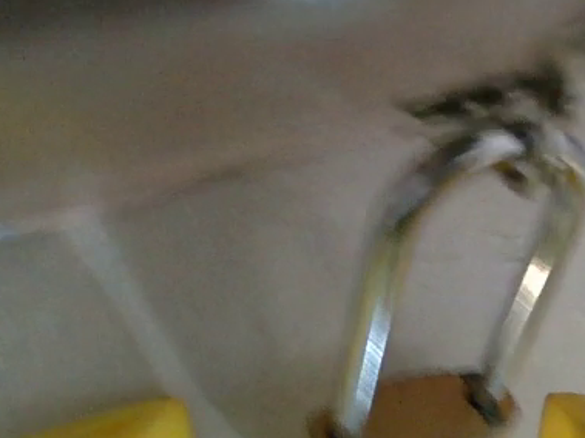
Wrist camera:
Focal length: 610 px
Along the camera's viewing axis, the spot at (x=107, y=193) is 10 cm out.
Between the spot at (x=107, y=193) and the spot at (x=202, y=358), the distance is 3 cm.
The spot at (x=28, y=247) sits 9 cm from the camera.
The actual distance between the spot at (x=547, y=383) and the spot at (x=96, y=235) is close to 8 cm.
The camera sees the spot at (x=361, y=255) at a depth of 10 cm.
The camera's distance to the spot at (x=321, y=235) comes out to 10 cm.
